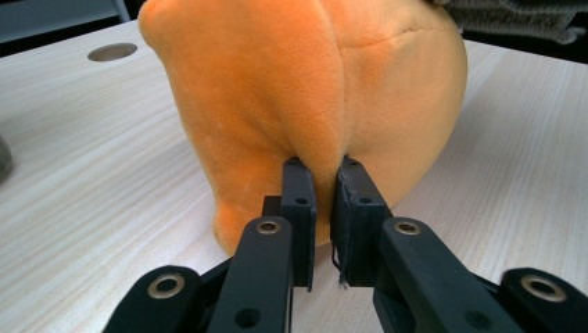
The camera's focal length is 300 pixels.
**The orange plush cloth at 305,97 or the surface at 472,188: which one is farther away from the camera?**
In terms of distance to the camera, between the orange plush cloth at 305,97 and the surface at 472,188 the larger belongs to the surface at 472,188.

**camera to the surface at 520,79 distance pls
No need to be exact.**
Relative to the camera, the surface at 520,79 sits at a depth of 258 millimeters.

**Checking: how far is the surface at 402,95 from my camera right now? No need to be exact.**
The camera sees the surface at 402,95 at a depth of 117 millimeters.

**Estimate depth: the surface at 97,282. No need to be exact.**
Judging by eye, the surface at 97,282 is 130 millimeters from the camera.

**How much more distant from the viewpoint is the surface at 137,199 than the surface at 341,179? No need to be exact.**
Behind the surface at 341,179, at a greater camera distance, sits the surface at 137,199, by 77 millimeters.

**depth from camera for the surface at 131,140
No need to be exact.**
The estimated depth of the surface at 131,140 from the camera is 204 millimeters.

